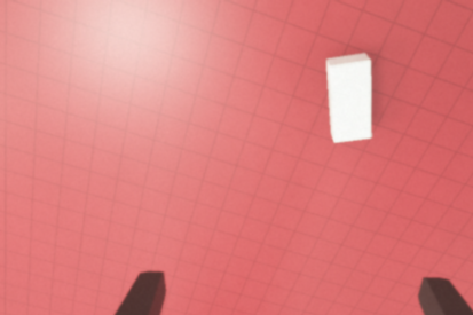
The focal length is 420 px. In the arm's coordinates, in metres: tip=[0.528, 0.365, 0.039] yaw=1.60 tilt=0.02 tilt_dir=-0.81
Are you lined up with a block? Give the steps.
Block: at (349, 96)
Where the gripper would land: (283, 121)
Gap right in the picture ≈ 0.031 m
Gap up in the picture ≈ 0.019 m
Picture right, in the arm's axes = (cos(yaw), sin(yaw)) = (cos(1.60), sin(1.60)) = (-0.029, 1.000)
Picture up, in the arm's axes = (-sin(yaw), cos(yaw)) = (-1.000, -0.029)
Move = gap right × picture right + gap up × picture up = 0.031 × (-0.029, 1.000) + 0.019 × (-1.000, -0.029) = (-0.020, 0.030) m
Goal = tip + move = (0.528, 0.365) + (-0.020, 0.030) = (0.508, 0.395) m
Distance to move = √((-0.020)² + 0.030²) = 0.036 m
Lined up (within 0.02 m)? 0.036 ≥ 0.02, so no
